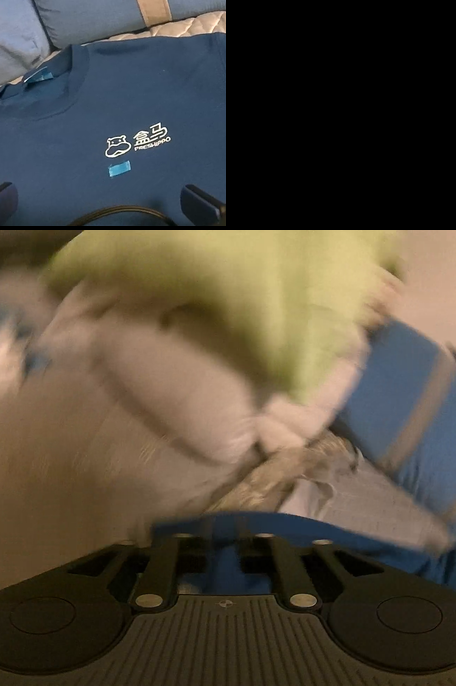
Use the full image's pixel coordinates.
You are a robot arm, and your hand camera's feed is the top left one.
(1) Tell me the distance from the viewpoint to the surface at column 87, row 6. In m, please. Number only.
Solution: 0.361
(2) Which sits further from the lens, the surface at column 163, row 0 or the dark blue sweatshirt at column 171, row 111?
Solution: surface at column 163, row 0
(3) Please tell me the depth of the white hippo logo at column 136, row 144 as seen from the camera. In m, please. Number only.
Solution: 0.231
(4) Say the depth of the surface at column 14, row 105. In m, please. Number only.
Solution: 0.339
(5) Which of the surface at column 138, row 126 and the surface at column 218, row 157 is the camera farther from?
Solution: surface at column 138, row 126
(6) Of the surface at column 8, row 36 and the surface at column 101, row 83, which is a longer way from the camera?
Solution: surface at column 8, row 36
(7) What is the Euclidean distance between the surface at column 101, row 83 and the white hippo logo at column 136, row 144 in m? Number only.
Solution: 0.105
